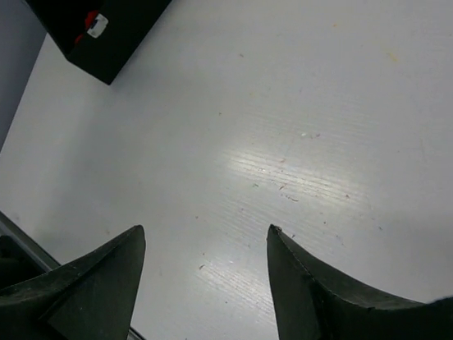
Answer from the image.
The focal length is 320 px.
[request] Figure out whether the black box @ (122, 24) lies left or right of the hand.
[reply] left
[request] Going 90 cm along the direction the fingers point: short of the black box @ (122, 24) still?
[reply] no
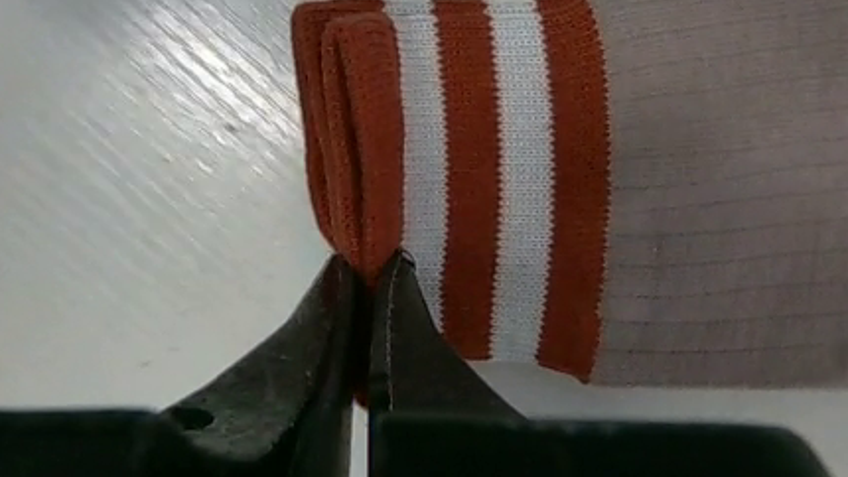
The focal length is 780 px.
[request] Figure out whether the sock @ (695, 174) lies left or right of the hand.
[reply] right
